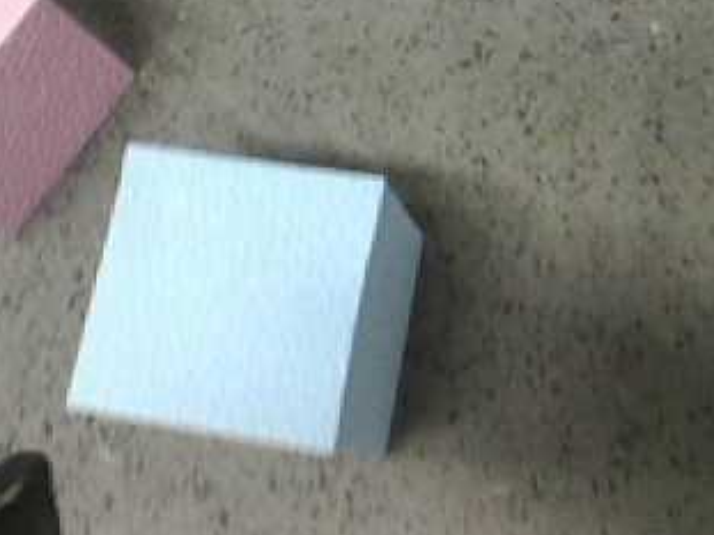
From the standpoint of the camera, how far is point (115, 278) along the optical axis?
24.5 cm

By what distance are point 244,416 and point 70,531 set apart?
0.09m

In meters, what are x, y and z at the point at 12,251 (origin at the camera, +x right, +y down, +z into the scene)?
(-0.096, -0.005, 0.319)

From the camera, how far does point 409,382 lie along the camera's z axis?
0.29 metres

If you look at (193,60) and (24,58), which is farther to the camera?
(193,60)

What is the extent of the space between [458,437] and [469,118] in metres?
0.08

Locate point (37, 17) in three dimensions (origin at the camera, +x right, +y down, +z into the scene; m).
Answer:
(-0.075, -0.059, 0.268)

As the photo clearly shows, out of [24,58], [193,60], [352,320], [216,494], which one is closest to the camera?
[352,320]

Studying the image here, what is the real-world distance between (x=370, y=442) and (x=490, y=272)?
0.06 metres

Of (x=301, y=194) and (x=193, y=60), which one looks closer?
(x=301, y=194)

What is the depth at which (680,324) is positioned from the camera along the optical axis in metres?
0.28

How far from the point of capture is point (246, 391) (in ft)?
0.78

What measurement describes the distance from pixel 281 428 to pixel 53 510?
0.12m

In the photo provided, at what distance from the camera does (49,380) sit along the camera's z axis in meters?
0.31

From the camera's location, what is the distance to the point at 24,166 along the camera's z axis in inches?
11.86

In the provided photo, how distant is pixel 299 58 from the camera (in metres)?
0.31

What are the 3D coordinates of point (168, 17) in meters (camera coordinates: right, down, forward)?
(-0.054, -0.072, 0.323)

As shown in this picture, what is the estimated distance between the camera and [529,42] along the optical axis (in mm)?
303

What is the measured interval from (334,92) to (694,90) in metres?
0.10

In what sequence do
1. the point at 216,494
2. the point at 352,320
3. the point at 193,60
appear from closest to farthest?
the point at 352,320 < the point at 216,494 < the point at 193,60

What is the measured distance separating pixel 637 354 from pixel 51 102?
0.16 meters

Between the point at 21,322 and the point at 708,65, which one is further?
the point at 21,322

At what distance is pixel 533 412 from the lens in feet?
0.94
